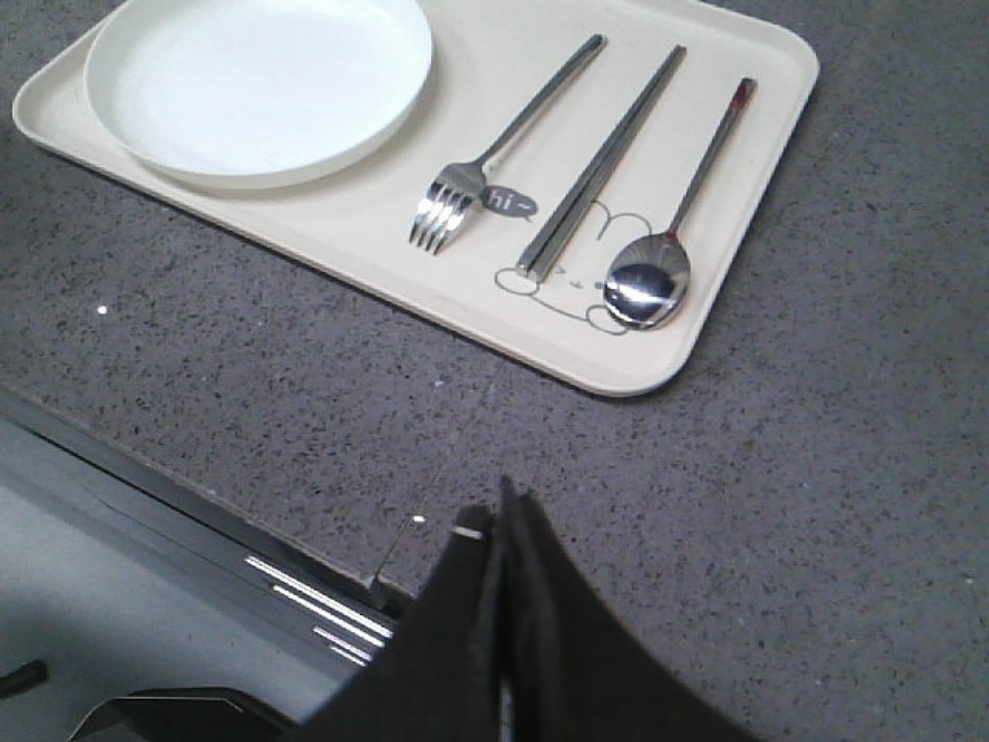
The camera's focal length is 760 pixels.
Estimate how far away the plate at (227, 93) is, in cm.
39.7
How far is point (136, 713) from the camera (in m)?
0.940
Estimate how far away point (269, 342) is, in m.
0.342
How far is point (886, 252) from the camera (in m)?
0.370
